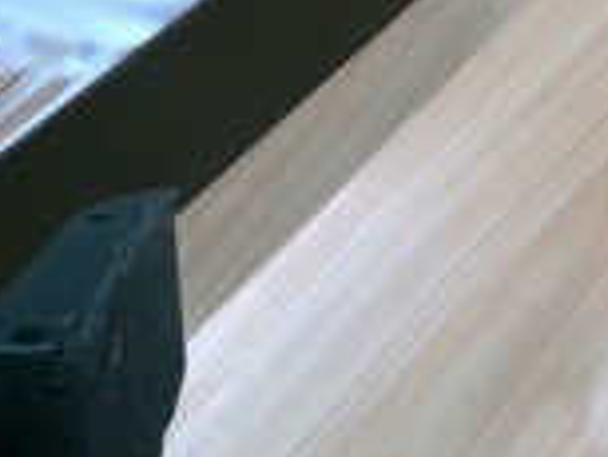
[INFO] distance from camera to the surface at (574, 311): 23.6 centimeters
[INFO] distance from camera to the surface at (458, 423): 21.9 centimeters
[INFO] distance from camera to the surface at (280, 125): 28.5 centimeters
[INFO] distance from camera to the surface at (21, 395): 7.6 centimeters
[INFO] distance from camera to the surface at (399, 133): 28.0 centimeters
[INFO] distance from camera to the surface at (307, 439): 22.0 centimeters
